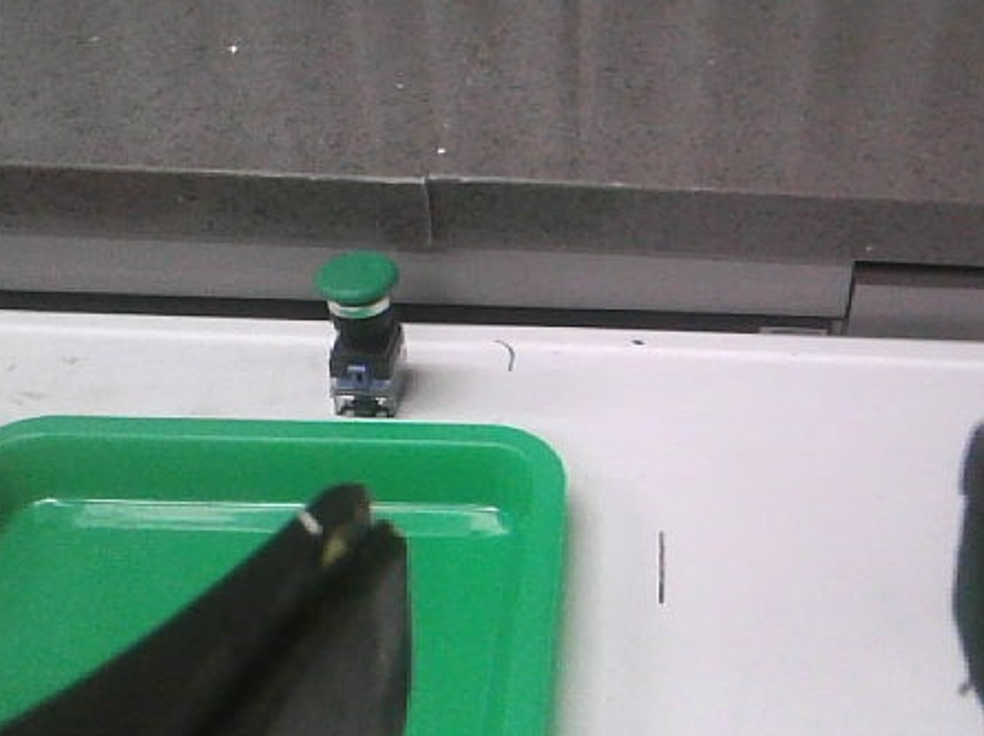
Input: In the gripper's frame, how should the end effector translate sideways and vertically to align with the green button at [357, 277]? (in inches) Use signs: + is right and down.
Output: (-6, 5)
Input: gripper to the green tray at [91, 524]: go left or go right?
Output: left
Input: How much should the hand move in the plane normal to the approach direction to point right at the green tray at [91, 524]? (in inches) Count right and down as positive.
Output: (-10, 8)
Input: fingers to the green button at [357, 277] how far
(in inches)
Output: 16
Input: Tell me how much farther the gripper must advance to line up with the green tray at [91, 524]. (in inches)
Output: 12
